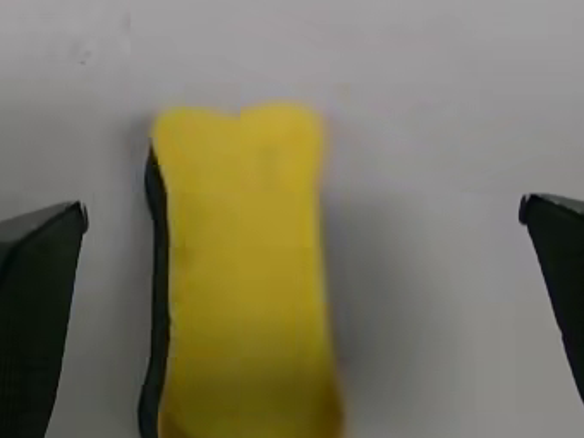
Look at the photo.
Input: Which one's further back, pixel (153,91) or the yellow eraser at (244,277)? Tell me briefly.
Output: pixel (153,91)
Input: Which one's further back, pixel (100,115) or pixel (201,255)? Tell me briefly.
Output: pixel (100,115)
Input: Which one's further back, pixel (237,172) or pixel (115,16)? Tell me briefly.
Output: pixel (115,16)
Input: What is the distance between the camera and pixel (73,109)? A rough figure will do. Tell me briefly.
Output: Depth: 6 inches.
Input: distance camera pixel (294,215)
A rough figure will do. Tell me briefly.
Output: Its depth is about 5 inches.
Input: Roughly how far is pixel (153,91) from the yellow eraser at (244,277) in the actual scene? A rough figure will do. Tell me briefly.
Output: Looks like 2 inches.
